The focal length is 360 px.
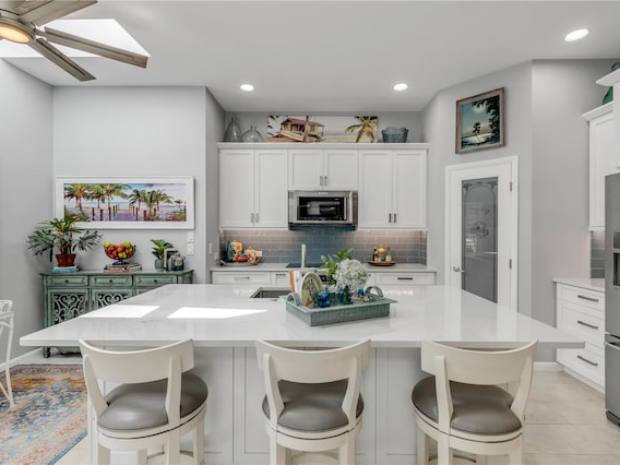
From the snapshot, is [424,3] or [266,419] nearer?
[266,419]

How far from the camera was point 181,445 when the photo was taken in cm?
193

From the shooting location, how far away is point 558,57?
10.8 ft

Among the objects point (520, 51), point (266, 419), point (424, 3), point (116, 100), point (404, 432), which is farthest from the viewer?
point (116, 100)

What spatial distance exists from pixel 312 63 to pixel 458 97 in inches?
67.0

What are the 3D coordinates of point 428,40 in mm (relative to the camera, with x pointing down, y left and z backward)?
(-1638, -1015, -3031)

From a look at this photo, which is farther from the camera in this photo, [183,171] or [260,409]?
[183,171]

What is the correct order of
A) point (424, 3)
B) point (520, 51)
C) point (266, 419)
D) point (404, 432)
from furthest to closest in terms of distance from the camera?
point (520, 51) → point (424, 3) → point (404, 432) → point (266, 419)

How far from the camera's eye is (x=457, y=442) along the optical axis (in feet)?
4.62

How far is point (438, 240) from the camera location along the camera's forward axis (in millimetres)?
4236

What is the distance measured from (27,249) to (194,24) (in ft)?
9.43

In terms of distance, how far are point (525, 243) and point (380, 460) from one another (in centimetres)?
257

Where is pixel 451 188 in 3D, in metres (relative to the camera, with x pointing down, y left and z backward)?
(-0.51, -1.63, -4.07)

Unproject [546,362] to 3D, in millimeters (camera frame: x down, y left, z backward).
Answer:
(1268, -2302, -3421)

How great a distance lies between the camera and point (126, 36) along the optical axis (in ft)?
11.1

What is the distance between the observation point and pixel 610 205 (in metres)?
2.46

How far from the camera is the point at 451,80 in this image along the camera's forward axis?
383cm

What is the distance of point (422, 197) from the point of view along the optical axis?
4.56 metres

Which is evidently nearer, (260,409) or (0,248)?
(260,409)

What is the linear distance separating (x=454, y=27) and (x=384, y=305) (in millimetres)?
2341

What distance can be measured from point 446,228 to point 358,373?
3.05 meters

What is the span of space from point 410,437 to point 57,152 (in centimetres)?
455

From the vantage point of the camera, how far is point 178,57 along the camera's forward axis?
11.1 feet
